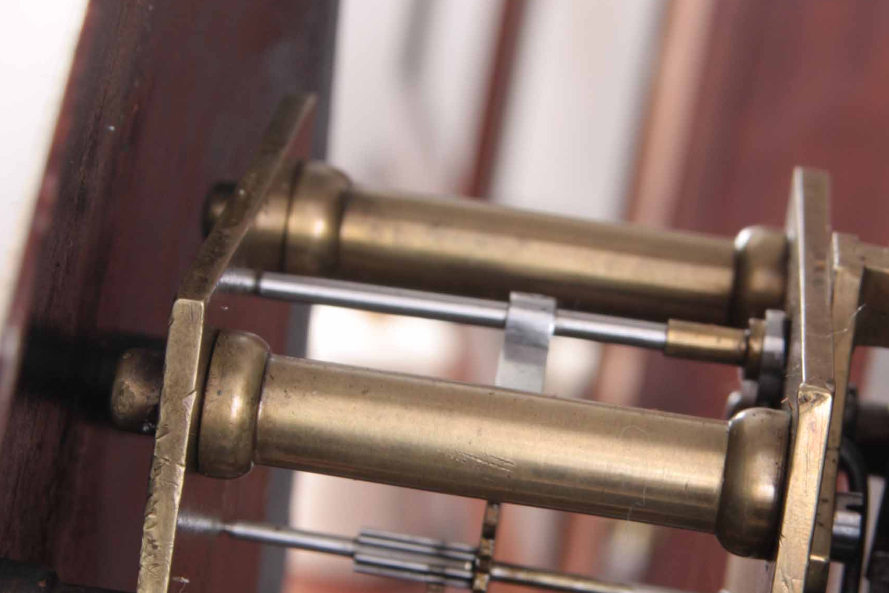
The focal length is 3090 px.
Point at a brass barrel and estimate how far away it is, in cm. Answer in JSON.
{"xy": [491, 440], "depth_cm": 27.8}
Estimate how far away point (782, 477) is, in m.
0.27
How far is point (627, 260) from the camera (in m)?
0.32
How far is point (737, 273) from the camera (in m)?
0.32
